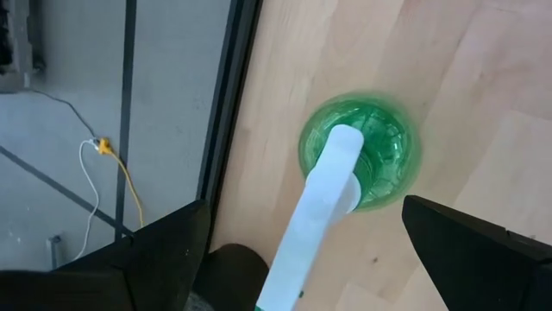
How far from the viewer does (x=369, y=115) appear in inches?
7.04

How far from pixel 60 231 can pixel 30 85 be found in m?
1.154

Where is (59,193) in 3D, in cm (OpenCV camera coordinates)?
(-165.6, 26.7, 209.3)

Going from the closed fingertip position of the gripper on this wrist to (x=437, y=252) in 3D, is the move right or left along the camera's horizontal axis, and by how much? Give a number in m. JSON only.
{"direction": "right", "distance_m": 0.040}

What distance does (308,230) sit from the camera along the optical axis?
0.331ft

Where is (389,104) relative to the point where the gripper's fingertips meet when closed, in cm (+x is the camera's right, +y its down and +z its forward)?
(7.7, -6.1, 10.9)

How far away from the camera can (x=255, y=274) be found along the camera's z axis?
11.51 inches

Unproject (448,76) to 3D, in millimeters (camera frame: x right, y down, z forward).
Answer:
(122, -58, 198)

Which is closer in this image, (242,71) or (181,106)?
(242,71)

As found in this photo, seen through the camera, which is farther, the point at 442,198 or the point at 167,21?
the point at 167,21

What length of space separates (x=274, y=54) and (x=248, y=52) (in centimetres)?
2.4

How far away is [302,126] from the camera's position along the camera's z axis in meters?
0.253

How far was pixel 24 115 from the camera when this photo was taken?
6.575 ft

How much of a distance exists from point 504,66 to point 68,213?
8.719 ft

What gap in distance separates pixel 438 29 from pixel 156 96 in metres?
1.491

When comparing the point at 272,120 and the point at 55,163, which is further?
the point at 55,163

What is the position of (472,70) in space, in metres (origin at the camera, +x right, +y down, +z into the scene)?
(0.135, -0.061, 0.192)

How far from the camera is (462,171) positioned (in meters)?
0.210

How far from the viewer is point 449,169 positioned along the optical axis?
21.3cm

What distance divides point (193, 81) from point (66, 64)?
0.955 m

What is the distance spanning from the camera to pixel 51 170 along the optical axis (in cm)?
205.8

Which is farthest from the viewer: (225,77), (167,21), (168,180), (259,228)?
(168,180)

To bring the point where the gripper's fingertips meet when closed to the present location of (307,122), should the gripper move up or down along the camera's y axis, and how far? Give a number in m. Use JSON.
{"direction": "up", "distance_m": 0.050}

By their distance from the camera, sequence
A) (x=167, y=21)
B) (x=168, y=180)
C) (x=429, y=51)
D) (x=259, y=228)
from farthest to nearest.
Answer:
(x=168, y=180) → (x=167, y=21) → (x=259, y=228) → (x=429, y=51)

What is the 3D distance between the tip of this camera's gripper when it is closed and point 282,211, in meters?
0.179

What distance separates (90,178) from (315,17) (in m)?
2.124

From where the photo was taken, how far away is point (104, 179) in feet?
5.952
